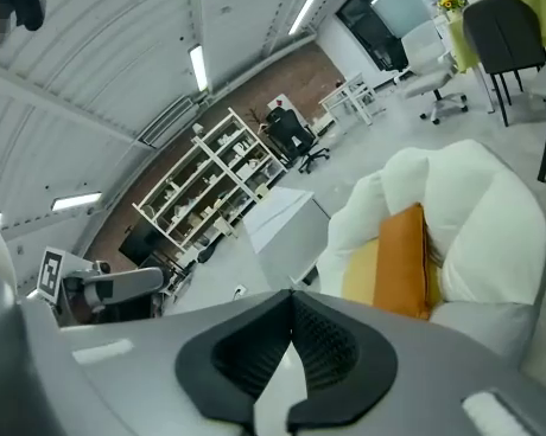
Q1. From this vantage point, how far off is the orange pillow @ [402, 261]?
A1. Around 42.9 cm

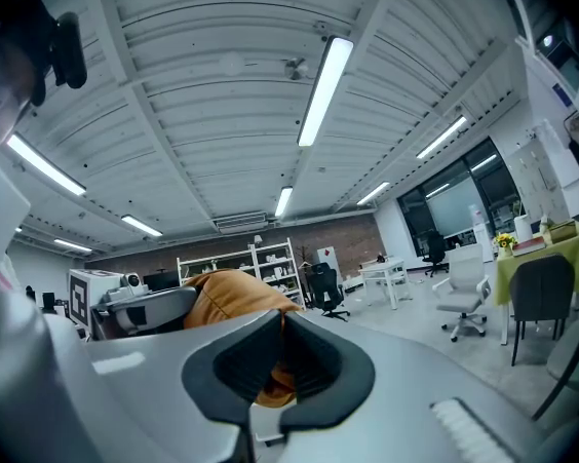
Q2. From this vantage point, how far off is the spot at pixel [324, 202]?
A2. Around 462.9 cm

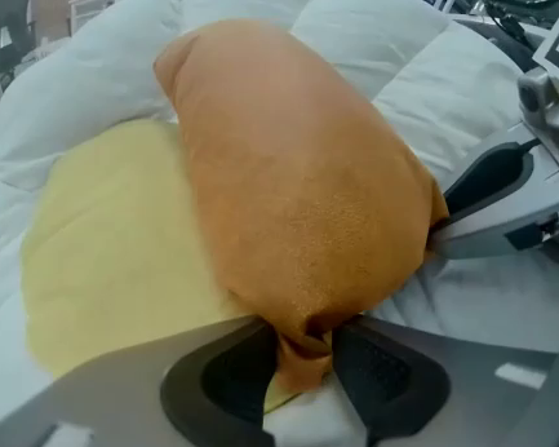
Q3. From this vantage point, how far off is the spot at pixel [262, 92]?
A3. Around 9.8 cm

